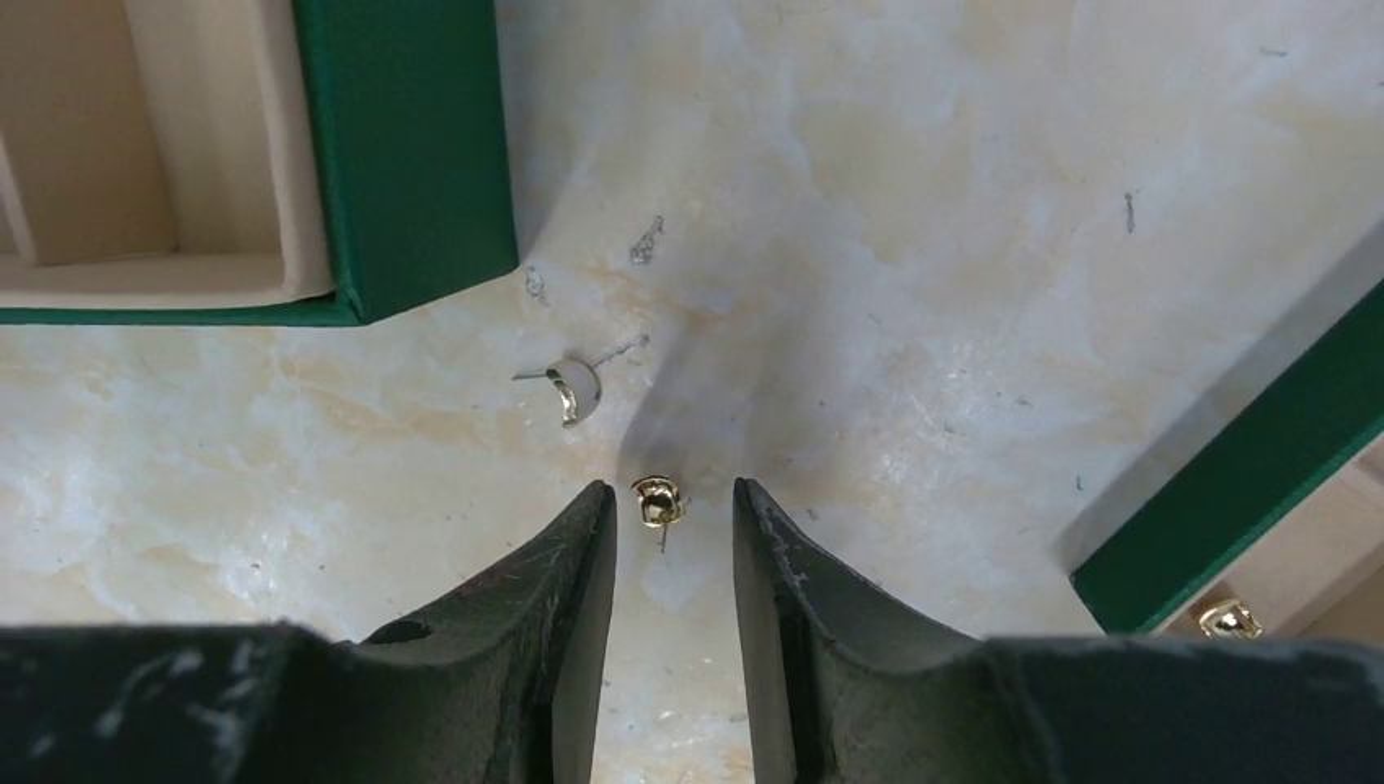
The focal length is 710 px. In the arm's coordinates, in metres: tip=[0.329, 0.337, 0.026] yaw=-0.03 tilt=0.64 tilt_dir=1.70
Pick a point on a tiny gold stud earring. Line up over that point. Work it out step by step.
Tiny gold stud earring: pixel (660, 497)
Spot straight below the gripper: (678, 480)
Offset right in the picture: about -0.004 m
Offset up in the picture: about -0.004 m
Picture right, in the arm's axes = (cos(yaw), sin(yaw)) = (cos(-0.03), sin(-0.03)) = (1.000, -0.030)
Picture up, in the arm's axes = (-sin(yaw), cos(yaw)) = (0.030, 1.000)
Move = offset right * picture right + offset up * picture up = -0.004 * (1.000, -0.030) + (-0.004) * (0.030, 1.000) = (-0.004, -0.004) m
New position = tip + move = (0.329, 0.337) + (-0.004, -0.004) = (0.325, 0.333) m
Length of the move = sqrt((-0.004)^2 + (-0.004)^2) = 0.006 m
Lined up before the move (within 0.02 m)? 0.006 < 0.02, so yes
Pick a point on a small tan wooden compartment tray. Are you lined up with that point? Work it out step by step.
Small tan wooden compartment tray: pixel (155, 134)
Spot straight below the gripper: (678, 480)
Offset right in the picture: about -0.107 m
Offset up in the picture: about 0.072 m
Picture right, in the arm's axes = (cos(yaw), sin(yaw)) = (cos(-0.03), sin(-0.03)) = (1.000, -0.030)
Picture up, in the arm's axes = (-sin(yaw), cos(yaw)) = (0.030, 1.000)
Move = offset right * picture right + offset up * picture up = -0.107 * (1.000, -0.030) + 0.072 * (0.030, 1.000) = (-0.105, 0.075) m
New position = tip + move = (0.329, 0.337) + (-0.105, 0.075) = (0.224, 0.412) m
Length of the move = sqrt((-0.105)^2 + 0.075^2) = 0.129 m
Lined up (within 0.02 m)? 0.129 >= 0.02, so no
